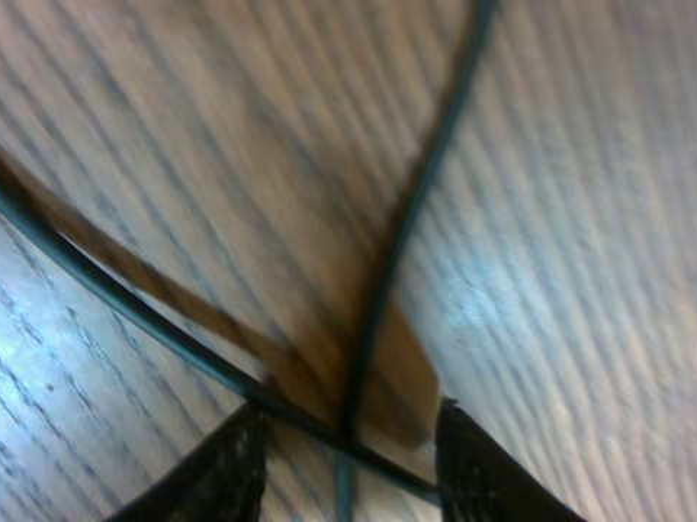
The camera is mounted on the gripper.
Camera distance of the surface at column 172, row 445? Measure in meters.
I'd estimate 0.099 m.
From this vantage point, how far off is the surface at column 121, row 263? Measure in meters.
Looks like 0.089 m.
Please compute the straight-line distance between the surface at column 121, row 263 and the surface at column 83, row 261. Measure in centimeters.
Roughly 0.6 cm.
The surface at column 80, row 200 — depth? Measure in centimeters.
Roughly 8.6 cm.
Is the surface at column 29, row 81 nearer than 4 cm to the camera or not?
No
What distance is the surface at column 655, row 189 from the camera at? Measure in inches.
Depth: 3.8 in.
